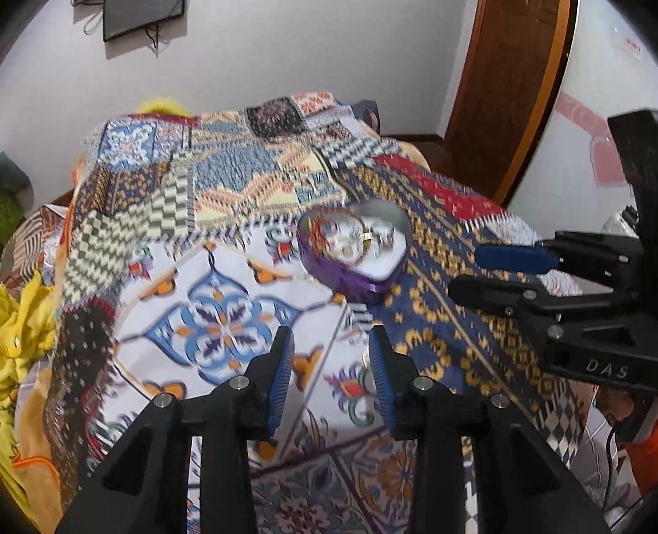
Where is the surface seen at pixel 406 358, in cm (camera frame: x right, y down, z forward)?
(3.0, 3.5, 9.4)

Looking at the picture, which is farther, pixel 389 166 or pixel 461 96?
pixel 461 96

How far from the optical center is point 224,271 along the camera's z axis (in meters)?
0.209

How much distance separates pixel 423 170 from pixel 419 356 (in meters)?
0.290

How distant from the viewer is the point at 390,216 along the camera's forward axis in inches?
9.34

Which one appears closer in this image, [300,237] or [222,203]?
[300,237]

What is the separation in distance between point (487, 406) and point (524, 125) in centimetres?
190.2

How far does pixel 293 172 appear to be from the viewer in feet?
1.003

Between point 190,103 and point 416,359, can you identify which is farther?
point 190,103

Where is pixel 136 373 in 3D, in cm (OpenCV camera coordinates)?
(-12.2, 6.7, 12.2)

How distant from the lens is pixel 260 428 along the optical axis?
6.4 centimetres

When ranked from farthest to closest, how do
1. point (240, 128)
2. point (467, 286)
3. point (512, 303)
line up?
point (240, 128) > point (467, 286) > point (512, 303)

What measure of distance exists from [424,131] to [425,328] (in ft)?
7.175

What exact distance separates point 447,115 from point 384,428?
232.3 cm

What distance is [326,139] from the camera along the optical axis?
59.1cm

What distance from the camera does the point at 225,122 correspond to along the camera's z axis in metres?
0.600

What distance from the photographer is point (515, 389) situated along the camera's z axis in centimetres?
14.5

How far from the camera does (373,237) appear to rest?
22.4 cm

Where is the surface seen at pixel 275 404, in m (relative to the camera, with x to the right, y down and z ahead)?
(-0.018, 0.045, 0.075)

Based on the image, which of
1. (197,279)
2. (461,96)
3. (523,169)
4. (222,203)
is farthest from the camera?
(461,96)

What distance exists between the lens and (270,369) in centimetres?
8.6

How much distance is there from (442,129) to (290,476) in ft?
7.911

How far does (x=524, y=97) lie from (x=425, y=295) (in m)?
1.846
